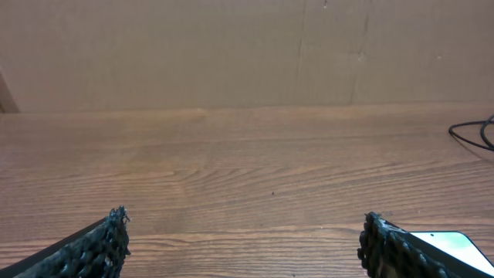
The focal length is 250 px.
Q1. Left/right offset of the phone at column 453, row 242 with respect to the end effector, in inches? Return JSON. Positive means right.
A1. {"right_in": 8.9}

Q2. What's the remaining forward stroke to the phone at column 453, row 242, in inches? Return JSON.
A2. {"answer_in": 4.9}

